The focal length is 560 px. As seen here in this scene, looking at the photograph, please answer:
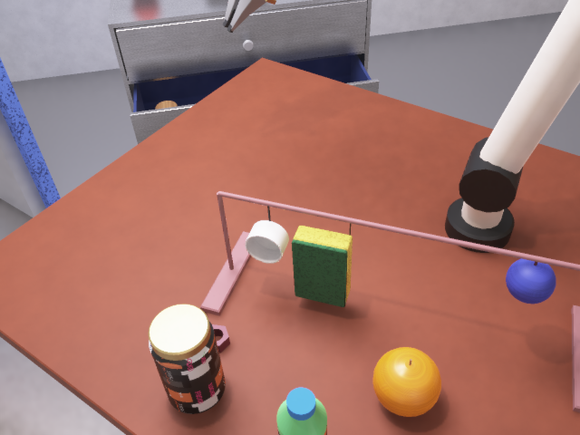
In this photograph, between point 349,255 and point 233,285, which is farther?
point 233,285

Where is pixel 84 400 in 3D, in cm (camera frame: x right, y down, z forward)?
(-26.8, 23.8, 73.6)

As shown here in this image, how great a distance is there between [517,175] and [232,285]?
437 millimetres

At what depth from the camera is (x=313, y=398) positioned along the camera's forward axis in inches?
22.87

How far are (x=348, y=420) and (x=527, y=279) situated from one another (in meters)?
0.270

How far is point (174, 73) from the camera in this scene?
1520mm

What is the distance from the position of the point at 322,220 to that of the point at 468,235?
9.23 inches

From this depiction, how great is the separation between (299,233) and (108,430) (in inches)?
41.48

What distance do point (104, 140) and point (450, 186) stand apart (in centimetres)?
183.8

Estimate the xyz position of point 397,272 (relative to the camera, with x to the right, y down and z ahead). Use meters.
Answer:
(0.162, 0.083, 0.851)

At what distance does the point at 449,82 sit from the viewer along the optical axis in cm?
267.5

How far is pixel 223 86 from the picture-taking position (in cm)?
126.4

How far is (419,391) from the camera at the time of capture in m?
0.640

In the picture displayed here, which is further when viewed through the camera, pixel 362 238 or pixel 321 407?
pixel 362 238

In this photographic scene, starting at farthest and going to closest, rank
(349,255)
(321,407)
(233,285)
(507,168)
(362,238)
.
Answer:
1. (362,238)
2. (233,285)
3. (507,168)
4. (349,255)
5. (321,407)

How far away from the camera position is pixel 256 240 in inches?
30.83

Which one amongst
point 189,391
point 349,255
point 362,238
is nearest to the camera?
point 189,391

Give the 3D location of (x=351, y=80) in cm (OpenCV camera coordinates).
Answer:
(18.9, -42.3, 173.8)

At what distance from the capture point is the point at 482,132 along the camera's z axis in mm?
1099

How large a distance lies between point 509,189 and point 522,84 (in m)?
0.147

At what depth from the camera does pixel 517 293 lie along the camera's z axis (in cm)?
65.8

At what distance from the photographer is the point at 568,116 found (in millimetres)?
2432

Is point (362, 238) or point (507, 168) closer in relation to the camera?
point (507, 168)
